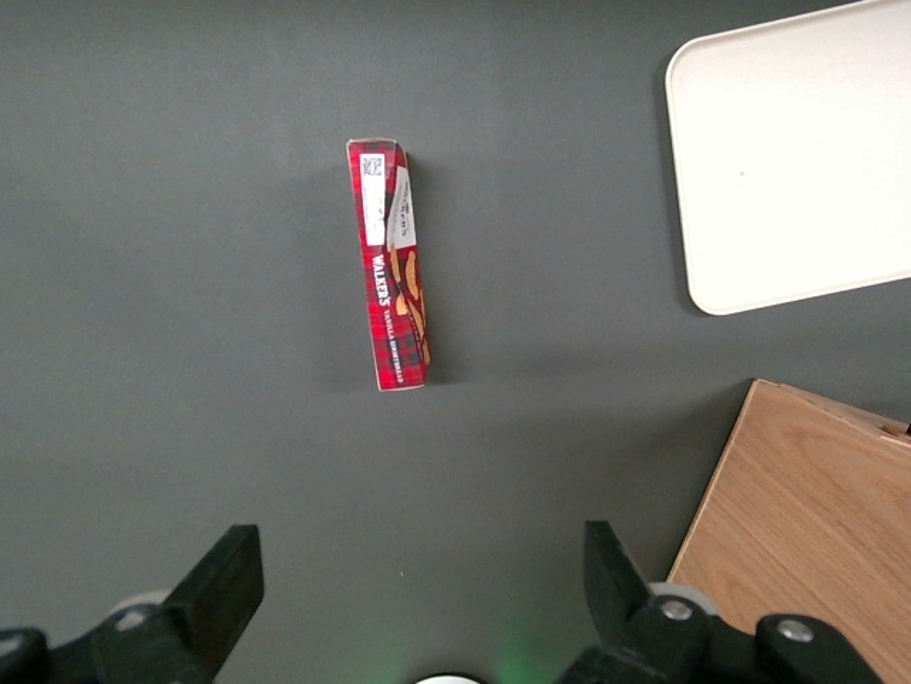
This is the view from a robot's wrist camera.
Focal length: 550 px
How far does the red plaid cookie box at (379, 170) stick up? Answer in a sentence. It stands 4.7 inches high.
